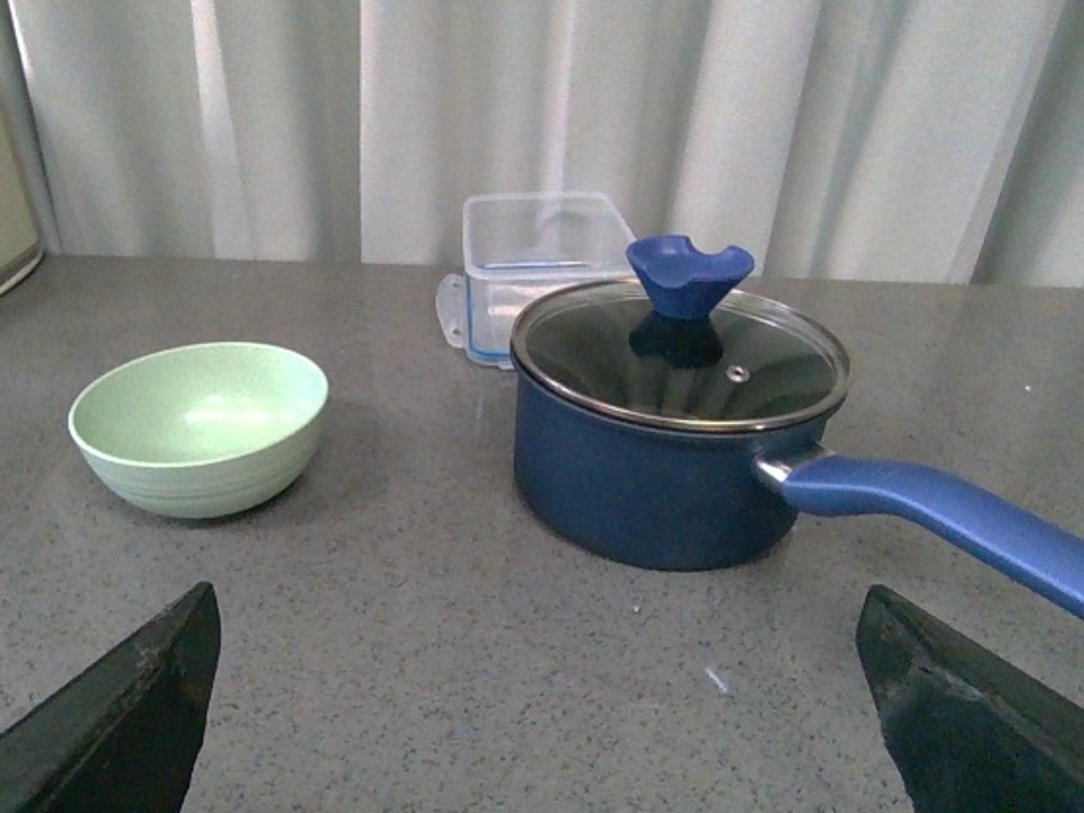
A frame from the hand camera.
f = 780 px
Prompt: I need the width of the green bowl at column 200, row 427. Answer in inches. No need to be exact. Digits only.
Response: 5

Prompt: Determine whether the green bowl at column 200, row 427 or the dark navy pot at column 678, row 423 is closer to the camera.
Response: dark navy pot

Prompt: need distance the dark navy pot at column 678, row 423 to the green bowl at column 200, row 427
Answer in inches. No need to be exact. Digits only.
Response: 11

